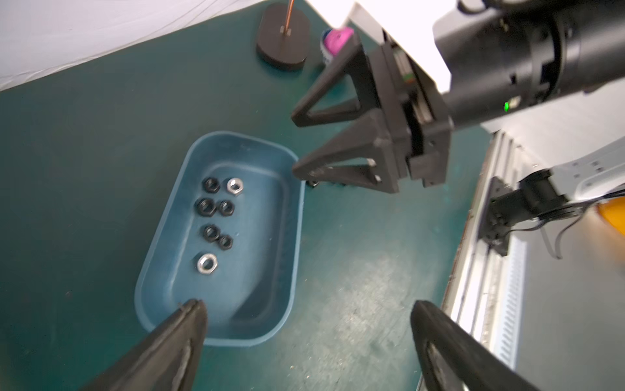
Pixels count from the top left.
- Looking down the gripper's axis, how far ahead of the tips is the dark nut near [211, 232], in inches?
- 7.5 in.
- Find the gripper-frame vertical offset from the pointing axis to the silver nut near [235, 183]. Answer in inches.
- Down 2.5 in.
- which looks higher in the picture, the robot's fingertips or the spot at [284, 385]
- The robot's fingertips.
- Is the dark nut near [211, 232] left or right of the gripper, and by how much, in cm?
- Left 13.9 cm.
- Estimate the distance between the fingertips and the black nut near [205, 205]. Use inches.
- 10.9 in.
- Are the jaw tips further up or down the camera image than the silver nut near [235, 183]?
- Down.
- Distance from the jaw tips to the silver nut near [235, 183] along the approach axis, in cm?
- 25.6 cm.
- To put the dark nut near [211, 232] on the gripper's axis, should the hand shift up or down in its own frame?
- Down.
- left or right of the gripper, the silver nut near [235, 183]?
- Left.
